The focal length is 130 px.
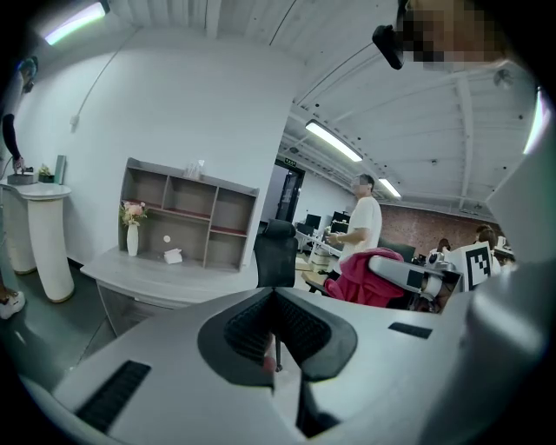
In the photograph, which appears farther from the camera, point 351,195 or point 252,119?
point 351,195

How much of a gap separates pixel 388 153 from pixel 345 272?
3355 mm

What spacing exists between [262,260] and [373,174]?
3.752 m

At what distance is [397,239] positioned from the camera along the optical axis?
3.997 meters

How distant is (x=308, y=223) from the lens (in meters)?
3.849

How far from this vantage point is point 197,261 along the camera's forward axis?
851 millimetres

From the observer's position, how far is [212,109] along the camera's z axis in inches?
28.59

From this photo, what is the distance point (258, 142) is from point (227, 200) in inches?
19.84

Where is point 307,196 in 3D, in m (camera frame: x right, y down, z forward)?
(0.990, -0.825, 4.128)

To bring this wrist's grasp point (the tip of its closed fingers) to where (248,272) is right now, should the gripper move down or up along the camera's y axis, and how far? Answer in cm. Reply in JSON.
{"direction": "down", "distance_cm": 33.1}

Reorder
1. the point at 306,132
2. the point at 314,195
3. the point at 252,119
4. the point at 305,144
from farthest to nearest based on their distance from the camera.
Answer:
the point at 314,195, the point at 305,144, the point at 306,132, the point at 252,119

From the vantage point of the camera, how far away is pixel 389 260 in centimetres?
13.8

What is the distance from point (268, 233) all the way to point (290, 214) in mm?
3054

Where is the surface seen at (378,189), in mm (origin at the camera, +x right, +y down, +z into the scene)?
(3738, -1202, 4076)

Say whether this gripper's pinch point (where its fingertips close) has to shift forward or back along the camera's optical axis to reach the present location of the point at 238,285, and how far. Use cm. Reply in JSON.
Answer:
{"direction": "forward", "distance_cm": 65.1}

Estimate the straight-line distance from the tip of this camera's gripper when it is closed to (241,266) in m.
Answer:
0.900

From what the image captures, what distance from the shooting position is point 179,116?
644mm

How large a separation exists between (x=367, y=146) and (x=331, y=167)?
1301mm

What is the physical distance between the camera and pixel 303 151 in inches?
113.42

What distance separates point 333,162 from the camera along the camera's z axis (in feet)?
10.427

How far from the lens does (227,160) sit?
854 millimetres

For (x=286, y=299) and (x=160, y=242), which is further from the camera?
(x=160, y=242)

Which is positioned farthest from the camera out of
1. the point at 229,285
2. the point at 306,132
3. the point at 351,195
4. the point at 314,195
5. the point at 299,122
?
the point at 351,195

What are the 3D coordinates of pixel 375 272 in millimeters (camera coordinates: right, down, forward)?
(134, 69, 148)

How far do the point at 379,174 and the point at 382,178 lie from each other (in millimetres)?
515

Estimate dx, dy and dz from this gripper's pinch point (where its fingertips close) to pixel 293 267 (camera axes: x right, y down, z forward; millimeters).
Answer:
(156, 414, 1202)

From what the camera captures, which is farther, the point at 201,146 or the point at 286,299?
the point at 201,146
